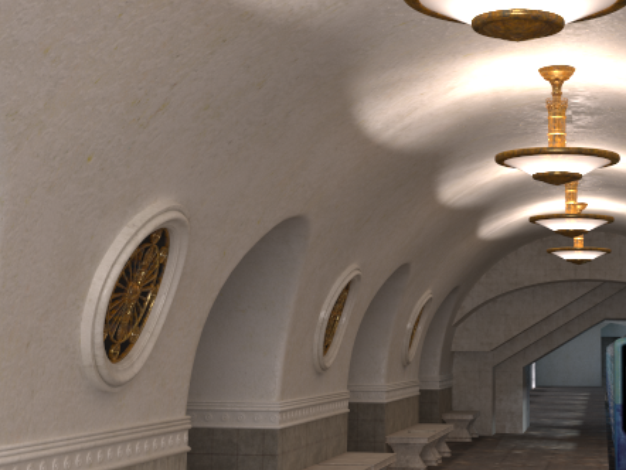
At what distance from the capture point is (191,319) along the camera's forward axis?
30.6ft

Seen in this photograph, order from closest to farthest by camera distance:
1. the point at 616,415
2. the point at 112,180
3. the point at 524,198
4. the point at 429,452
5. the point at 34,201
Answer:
the point at 34,201, the point at 112,180, the point at 524,198, the point at 429,452, the point at 616,415

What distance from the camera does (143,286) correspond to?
28.0 feet

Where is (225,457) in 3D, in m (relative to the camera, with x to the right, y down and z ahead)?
(-0.81, 2.11, 12.25)

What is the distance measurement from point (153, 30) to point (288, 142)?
2.99 m

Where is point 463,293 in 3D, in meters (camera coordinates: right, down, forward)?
(2.86, 1.11, 23.77)

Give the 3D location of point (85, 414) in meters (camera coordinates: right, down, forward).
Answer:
(-1.34, 1.06, 7.73)

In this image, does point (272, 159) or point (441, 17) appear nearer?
point (441, 17)

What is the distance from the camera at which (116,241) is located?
749cm

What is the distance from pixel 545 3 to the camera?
506 centimetres

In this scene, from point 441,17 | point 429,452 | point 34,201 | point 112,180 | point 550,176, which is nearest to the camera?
point 441,17

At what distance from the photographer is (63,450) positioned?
24.2 feet

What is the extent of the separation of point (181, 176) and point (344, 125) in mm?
2136

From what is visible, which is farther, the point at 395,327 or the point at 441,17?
the point at 395,327

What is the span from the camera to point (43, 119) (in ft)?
19.7

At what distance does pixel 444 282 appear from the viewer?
20.6 m

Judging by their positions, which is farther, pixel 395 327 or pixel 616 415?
pixel 616 415

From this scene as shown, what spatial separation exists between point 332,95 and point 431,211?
6499 millimetres

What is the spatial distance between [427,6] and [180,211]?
3.07 metres

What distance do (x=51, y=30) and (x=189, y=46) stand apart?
122cm

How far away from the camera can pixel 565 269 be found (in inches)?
945

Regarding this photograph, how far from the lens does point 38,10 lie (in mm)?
5311

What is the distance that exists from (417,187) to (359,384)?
5364mm
